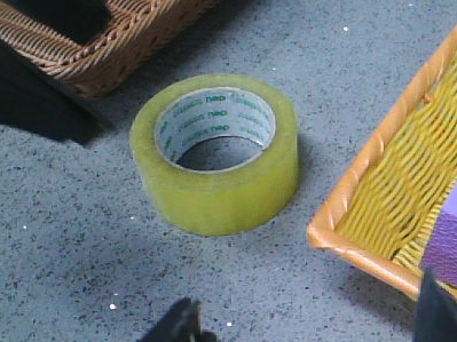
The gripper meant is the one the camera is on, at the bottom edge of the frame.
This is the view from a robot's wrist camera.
gripper lateral delta to the tape near 228,200	left 5 cm
axial distance tip to the tape near 228,200	23 cm
